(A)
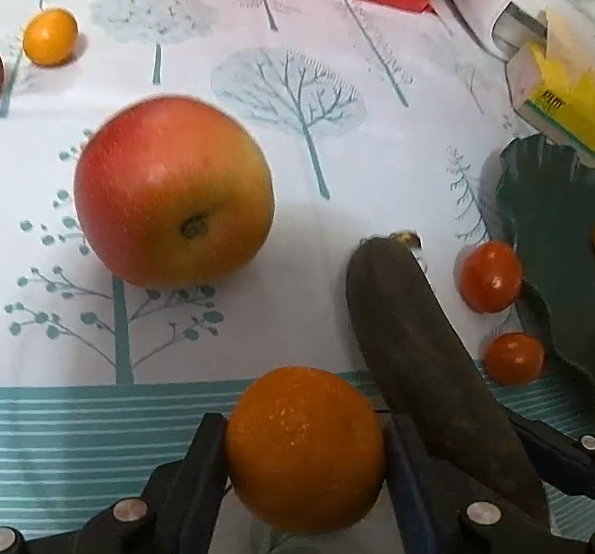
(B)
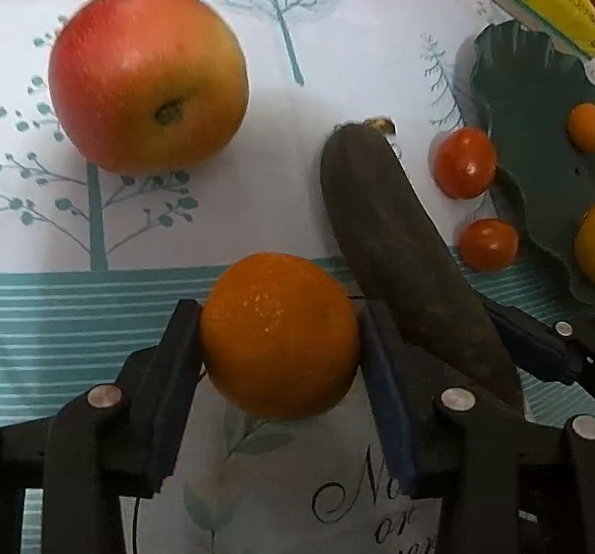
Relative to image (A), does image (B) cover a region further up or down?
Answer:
Down
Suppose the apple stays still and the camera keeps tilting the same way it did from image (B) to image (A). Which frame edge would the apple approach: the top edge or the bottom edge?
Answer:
The bottom edge
